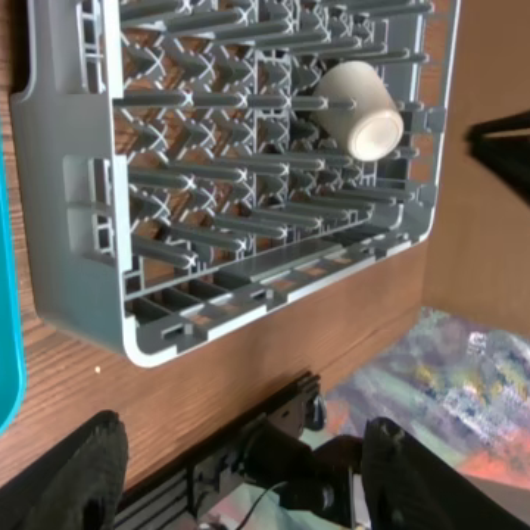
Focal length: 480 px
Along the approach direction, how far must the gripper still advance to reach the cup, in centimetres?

39.3 cm

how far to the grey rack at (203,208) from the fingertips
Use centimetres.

34.7 cm

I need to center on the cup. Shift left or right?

right

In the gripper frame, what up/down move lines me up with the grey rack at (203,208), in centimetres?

down: 7.1 cm

